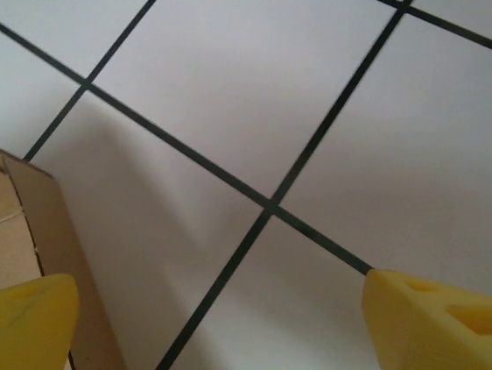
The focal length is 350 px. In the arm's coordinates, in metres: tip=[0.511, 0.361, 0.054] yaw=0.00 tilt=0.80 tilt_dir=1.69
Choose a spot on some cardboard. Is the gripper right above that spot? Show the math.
Cardboard: pixel (3, 229)
Where the gripper would land: (231, 288)
Offset right in the picture ~ -0.097 m
Offset up in the picture ~ 0.025 m
Picture right, in the arm's axes = (cos(yaw), sin(yaw)) = (cos(0.00), sin(0.00)) = (1.000, 0.000)
Picture up, in the arm's axes = (-sin(yaw), cos(yaw)) = (0.000, 1.000)
Move = offset right * picture right + offset up * picture up = -0.097 * (1.000, 0.000) + 0.025 * (0.000, 1.000) = (-0.097, 0.025) m
New position = tip + move = (0.511, 0.361) + (-0.097, 0.025) = (0.414, 0.386) m
Length of the move = sqrt((-0.097)**2 + 0.025**2) = 0.100 m
Lined up (within 0.02 m)? 0.100 >= 0.02, so no
